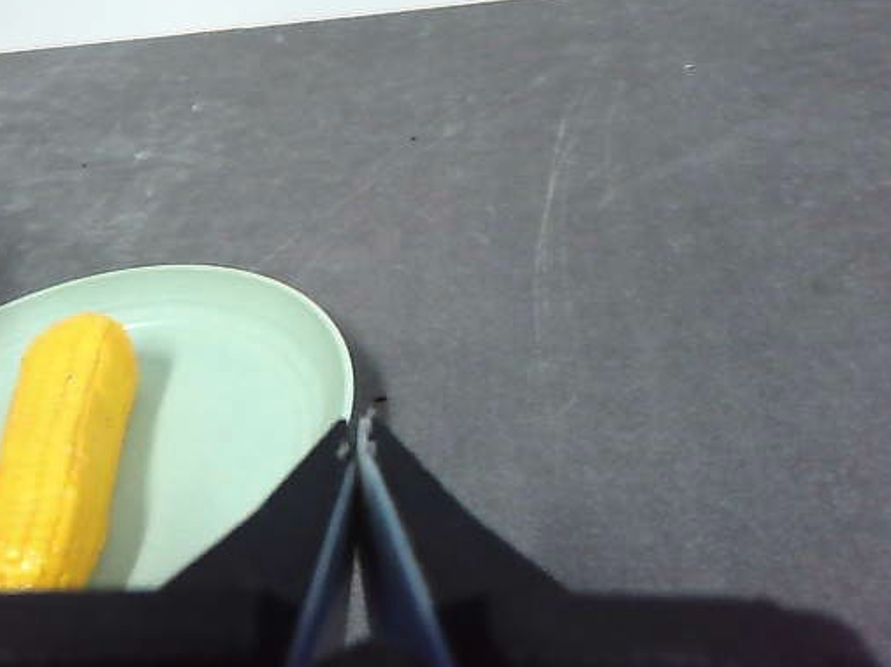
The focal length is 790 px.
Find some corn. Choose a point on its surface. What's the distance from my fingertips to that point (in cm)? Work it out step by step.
Where the fingertips would meet: at (358, 438), depth ≈ 13.4 cm
Corn: at (46, 520), depth ≈ 23.7 cm
Ahead = object depth − fingertip depth = 23.7 − 13.4 = 10.3 cm
Right of the fingertips ≈ -9.3 cm
Down from the fingertips ≈ 4.4 cm
Total distance = √(ahead² + right² + down²) = √(10.3² + (-9.3)² + 4.4²) = 14.6 cm
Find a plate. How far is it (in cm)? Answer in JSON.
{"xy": [245, 362], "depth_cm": 33.3}
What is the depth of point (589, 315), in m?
0.34
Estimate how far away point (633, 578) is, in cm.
23.6
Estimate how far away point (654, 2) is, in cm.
67.0
